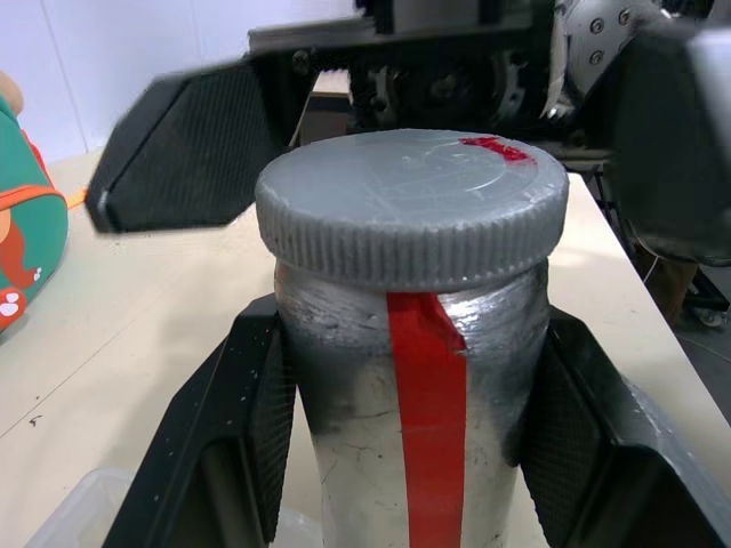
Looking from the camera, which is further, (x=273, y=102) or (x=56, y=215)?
(x=56, y=215)

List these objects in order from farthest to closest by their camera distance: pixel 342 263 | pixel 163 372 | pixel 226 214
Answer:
1. pixel 163 372
2. pixel 226 214
3. pixel 342 263

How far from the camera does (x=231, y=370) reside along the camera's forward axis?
2.64 inches

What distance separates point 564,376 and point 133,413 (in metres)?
0.28

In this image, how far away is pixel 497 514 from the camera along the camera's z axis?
83 mm

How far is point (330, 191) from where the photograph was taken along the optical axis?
0.07 meters

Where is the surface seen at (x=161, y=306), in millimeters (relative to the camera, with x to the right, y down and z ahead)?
(-168, 26, 370)

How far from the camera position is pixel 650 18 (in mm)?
175

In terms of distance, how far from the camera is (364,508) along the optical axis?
0.08 meters

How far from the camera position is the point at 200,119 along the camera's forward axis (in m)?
0.08

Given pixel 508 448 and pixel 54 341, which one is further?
pixel 54 341

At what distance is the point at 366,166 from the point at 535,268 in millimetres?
31

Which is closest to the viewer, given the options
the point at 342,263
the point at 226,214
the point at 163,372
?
the point at 342,263

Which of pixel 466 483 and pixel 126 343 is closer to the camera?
pixel 466 483

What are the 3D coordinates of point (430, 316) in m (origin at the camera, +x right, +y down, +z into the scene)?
(0.009, 0.006, 0.060)

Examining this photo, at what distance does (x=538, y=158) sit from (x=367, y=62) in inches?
2.26

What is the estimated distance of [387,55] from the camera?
109 millimetres

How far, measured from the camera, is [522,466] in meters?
0.08

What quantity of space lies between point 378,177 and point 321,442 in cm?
4.7

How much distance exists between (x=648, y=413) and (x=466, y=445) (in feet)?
0.08

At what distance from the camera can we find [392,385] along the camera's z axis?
0.07 m

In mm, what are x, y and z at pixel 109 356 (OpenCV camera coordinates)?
(-182, 58, 317)

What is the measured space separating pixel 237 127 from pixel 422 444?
2.71 inches
